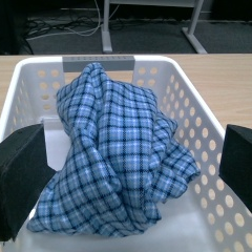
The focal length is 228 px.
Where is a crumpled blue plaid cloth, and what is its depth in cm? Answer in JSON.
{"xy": [118, 152], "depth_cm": 14.7}
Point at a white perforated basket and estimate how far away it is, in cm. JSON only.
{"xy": [23, 89], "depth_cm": 22.9}
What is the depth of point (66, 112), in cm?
18.1
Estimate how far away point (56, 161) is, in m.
0.24
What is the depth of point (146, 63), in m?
0.26
